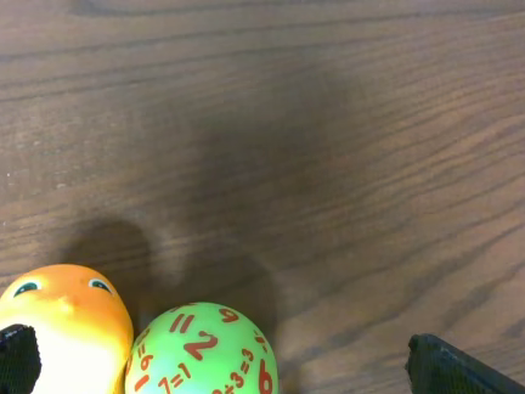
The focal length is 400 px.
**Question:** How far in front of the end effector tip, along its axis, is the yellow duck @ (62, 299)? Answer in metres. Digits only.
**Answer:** 0.056

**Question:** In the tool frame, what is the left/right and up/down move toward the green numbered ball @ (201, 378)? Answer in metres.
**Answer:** left by 0.007, then down by 0.043

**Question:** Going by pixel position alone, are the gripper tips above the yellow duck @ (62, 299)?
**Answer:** no

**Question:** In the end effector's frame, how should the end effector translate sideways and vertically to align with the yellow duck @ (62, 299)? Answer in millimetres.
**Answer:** left by 63, then down by 23

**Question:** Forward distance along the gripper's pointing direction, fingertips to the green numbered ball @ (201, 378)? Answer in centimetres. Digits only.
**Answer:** 3.5

